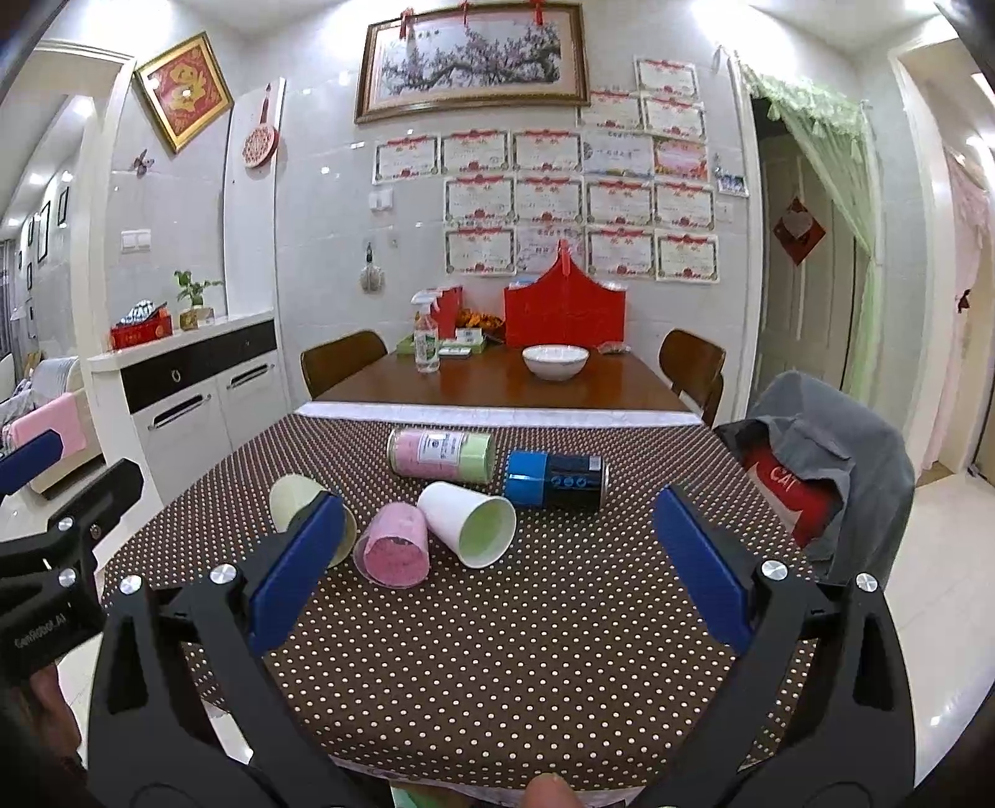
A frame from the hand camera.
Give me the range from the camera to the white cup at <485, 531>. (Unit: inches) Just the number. 14.7
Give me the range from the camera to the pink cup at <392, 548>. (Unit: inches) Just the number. 12.3
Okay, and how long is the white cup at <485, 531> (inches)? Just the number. 3.6
